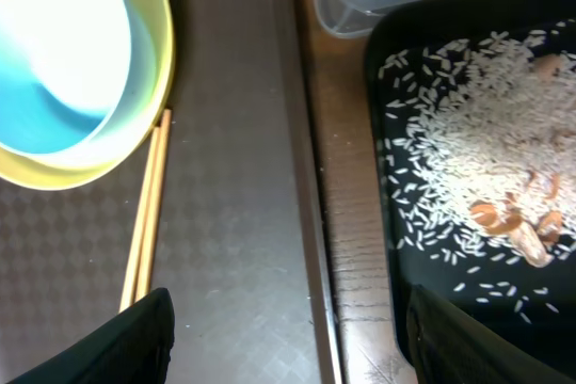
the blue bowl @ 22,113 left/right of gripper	left
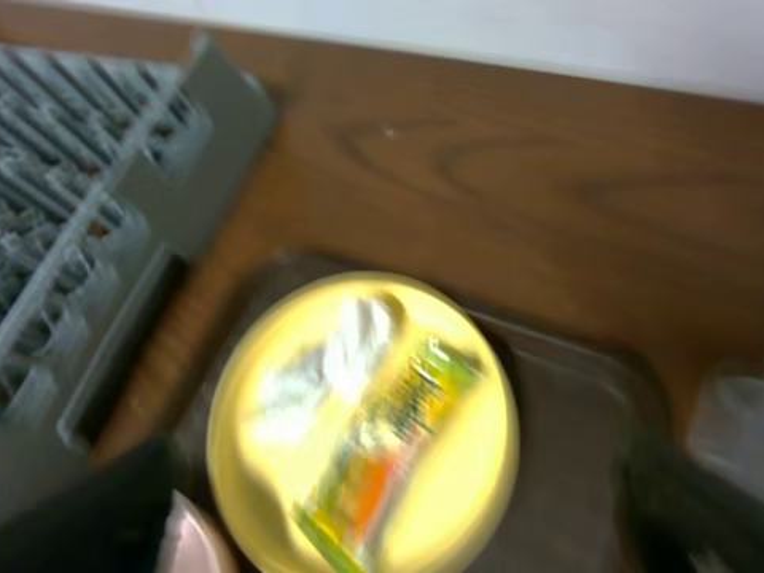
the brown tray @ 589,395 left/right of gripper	right
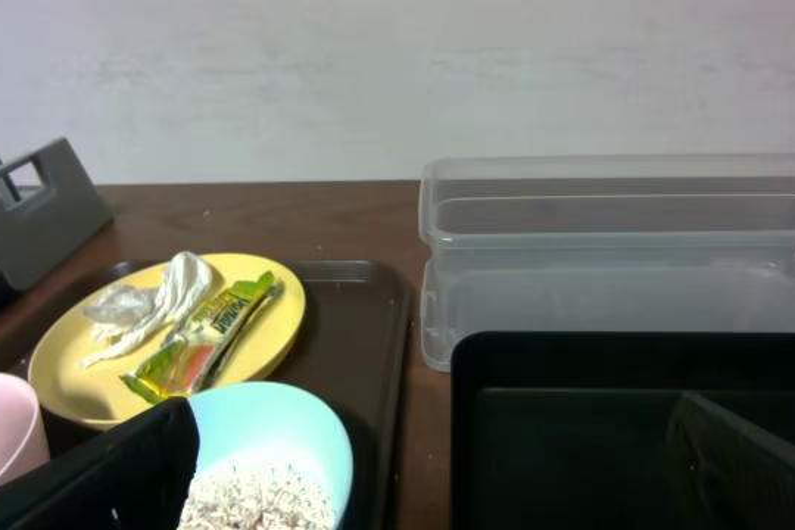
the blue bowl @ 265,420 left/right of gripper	left
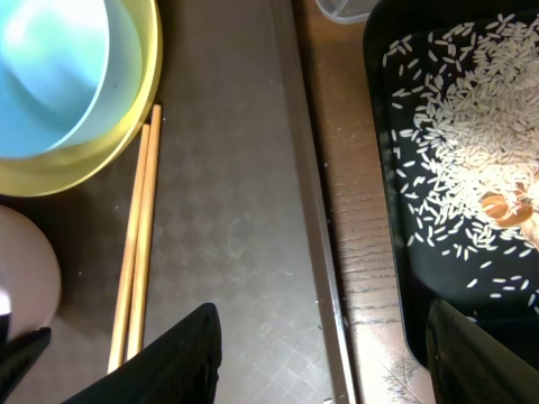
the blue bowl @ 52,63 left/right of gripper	left
